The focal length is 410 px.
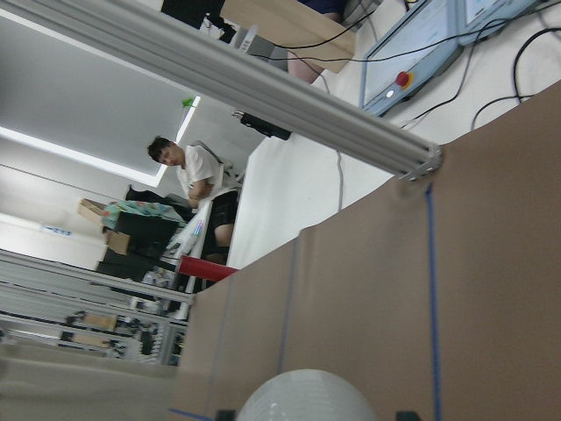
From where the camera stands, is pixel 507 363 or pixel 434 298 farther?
pixel 434 298

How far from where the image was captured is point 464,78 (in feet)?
2.420

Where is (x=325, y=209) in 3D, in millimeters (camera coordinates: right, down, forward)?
(117, 0, 1073)

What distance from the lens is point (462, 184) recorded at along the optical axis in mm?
524

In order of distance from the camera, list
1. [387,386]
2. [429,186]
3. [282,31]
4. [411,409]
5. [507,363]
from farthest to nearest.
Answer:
[282,31] > [429,186] > [387,386] > [411,409] > [507,363]

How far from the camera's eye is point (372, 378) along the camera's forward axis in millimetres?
563

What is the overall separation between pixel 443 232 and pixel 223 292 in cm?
88.2

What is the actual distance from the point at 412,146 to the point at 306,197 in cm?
66.8

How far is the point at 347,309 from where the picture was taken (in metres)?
0.665

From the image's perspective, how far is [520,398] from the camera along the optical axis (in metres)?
0.378

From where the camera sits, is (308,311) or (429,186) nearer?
(429,186)

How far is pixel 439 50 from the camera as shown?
785mm

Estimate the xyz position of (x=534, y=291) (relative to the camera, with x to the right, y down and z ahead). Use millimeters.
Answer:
(249, 81, 398)

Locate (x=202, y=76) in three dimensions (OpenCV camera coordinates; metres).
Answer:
(-0.090, -0.150, 0.458)

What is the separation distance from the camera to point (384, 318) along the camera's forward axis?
0.579m

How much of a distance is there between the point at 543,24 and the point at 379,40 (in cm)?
45.8

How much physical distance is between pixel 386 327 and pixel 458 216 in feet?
0.605

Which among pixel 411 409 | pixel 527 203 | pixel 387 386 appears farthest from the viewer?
pixel 387 386

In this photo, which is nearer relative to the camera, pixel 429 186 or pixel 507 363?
pixel 507 363

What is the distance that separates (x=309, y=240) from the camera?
85.5cm

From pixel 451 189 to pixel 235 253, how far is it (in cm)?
119.2

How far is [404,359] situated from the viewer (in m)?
0.522

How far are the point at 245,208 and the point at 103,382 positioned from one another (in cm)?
102.7
